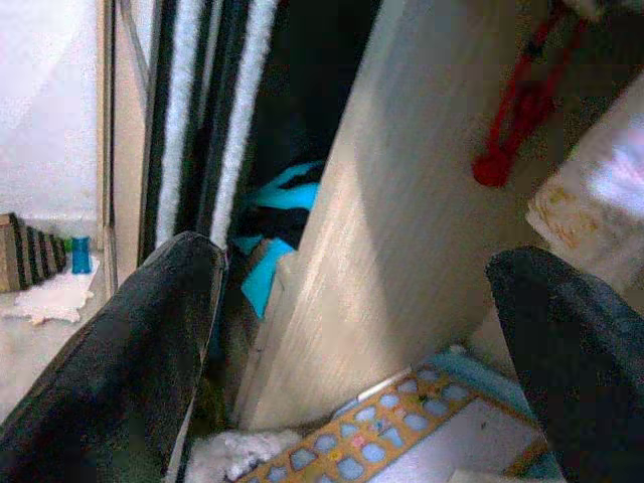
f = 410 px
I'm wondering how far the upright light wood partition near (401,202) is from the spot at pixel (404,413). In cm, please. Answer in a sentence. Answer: The spot at pixel (404,413) and the upright light wood partition near (401,202) sit about 32.2 cm from each other.
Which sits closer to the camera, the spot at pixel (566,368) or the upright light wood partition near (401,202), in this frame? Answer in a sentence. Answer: The nearer to the camera, of the spot at pixel (566,368) and the upright light wood partition near (401,202), is the spot at pixel (566,368).
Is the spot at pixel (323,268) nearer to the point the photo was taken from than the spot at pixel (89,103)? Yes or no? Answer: yes
